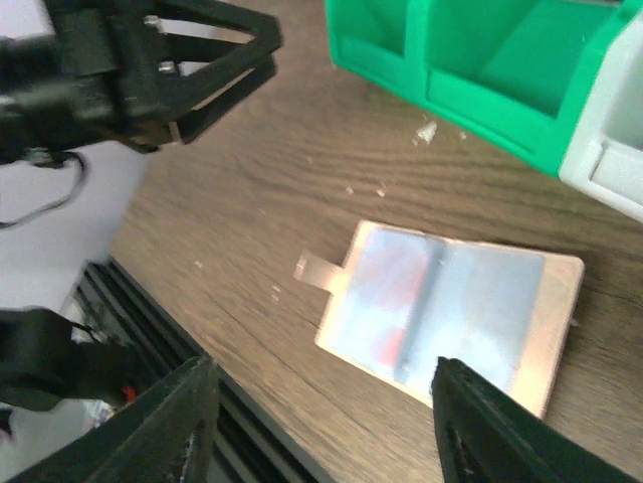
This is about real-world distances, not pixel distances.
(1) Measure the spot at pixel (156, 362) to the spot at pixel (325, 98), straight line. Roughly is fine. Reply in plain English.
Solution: The spot at pixel (325, 98) lies at a distance from the spot at pixel (156, 362) of about 13 in.
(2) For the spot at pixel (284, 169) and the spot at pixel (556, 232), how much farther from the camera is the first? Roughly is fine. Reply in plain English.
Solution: With the spot at pixel (556, 232) set to zero depth, the spot at pixel (284, 169) sits at 7 in.
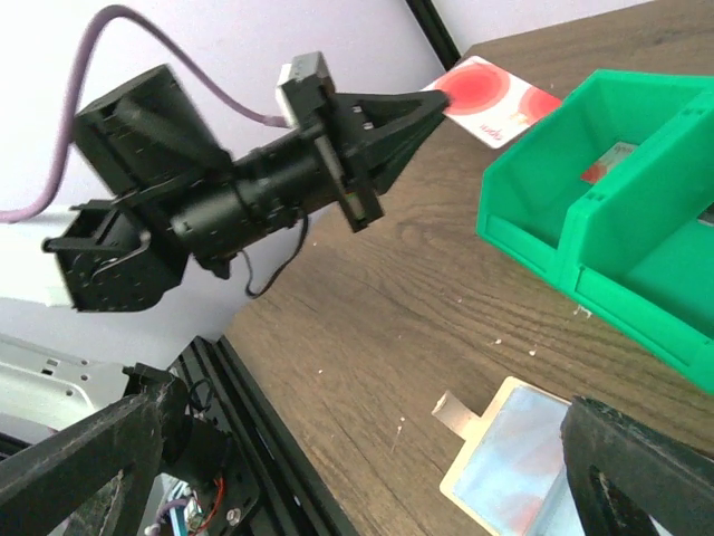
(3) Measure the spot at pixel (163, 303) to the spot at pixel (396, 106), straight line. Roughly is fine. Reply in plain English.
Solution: The spot at pixel (396, 106) lies at a distance from the spot at pixel (163, 303) of about 23 in.
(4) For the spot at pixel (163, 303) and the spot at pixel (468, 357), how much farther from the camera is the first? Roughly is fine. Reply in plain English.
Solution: With the spot at pixel (468, 357) set to zero depth, the spot at pixel (163, 303) sits at 13 in.
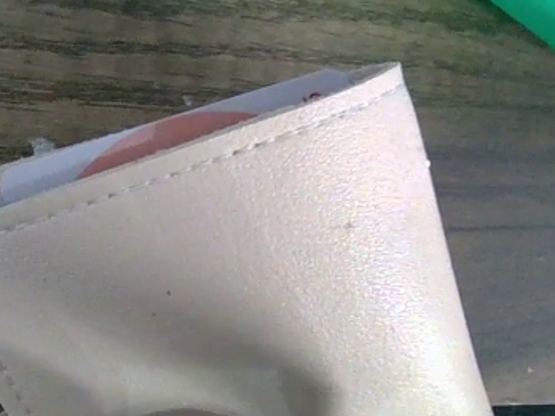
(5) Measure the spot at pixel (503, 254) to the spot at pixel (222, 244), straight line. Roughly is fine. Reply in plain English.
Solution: The spot at pixel (222, 244) lies at a distance from the spot at pixel (503, 254) of about 5 in.
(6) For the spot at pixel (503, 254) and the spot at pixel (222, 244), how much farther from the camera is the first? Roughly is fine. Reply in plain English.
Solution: With the spot at pixel (222, 244) set to zero depth, the spot at pixel (503, 254) sits at 4 in.
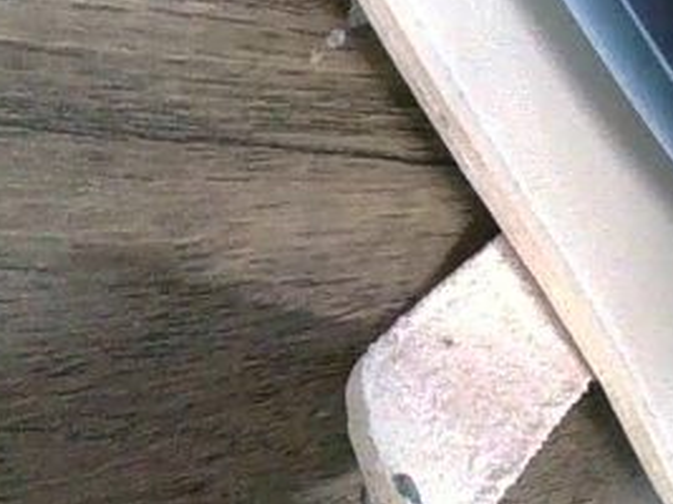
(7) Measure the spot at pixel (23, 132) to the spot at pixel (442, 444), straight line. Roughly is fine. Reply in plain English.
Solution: The spot at pixel (442, 444) lies at a distance from the spot at pixel (23, 132) of about 2 in.
